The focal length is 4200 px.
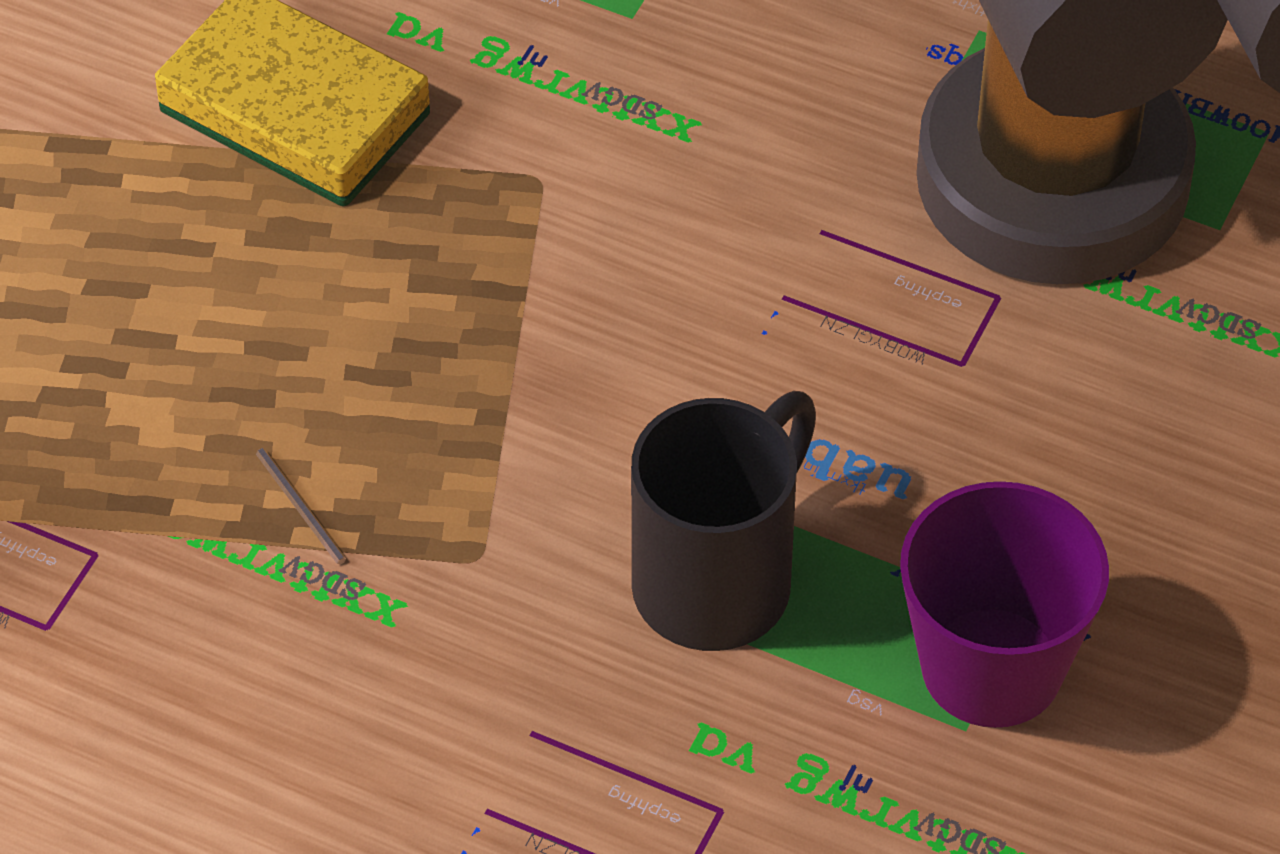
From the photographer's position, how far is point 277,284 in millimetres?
1899

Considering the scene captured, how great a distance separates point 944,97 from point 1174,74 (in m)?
0.141

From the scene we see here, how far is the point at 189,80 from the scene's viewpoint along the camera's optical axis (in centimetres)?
193.6

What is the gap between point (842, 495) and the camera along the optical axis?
1831mm

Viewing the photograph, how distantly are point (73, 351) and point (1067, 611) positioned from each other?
461 mm

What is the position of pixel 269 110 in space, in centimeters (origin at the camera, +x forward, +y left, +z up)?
(192.5, 17.0, 14.5)

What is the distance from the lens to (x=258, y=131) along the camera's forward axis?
1.920 meters

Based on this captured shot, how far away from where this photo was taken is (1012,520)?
1753mm

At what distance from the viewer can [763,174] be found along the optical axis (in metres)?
1.937

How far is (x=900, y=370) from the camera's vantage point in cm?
187.1

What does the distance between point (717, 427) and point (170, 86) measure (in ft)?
1.118

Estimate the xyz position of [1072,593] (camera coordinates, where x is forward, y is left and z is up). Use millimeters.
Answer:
(1753, -180, -69)

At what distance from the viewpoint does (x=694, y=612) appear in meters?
1.761

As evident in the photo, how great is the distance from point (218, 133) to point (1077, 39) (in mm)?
418

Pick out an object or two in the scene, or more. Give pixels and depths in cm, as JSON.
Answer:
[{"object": "mug", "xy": [716, 487], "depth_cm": 179.9}, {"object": "sponge", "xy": [294, 95], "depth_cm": 193.0}]

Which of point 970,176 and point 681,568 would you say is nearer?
point 681,568

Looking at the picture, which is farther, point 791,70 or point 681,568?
point 791,70
